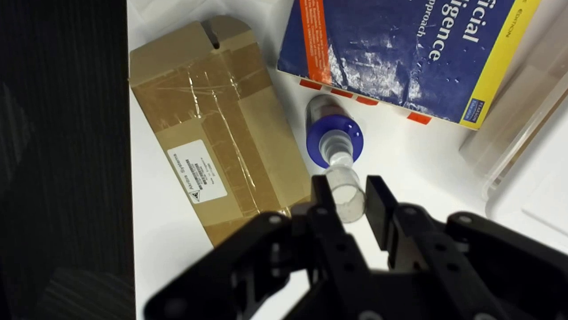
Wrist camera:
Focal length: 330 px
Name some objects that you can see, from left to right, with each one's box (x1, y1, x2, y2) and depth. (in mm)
brown cardboard box: [130, 16, 310, 245], 347 mm
blue book: [278, 0, 540, 129], 354 mm
clear plastic container: [460, 7, 568, 200], 334 mm

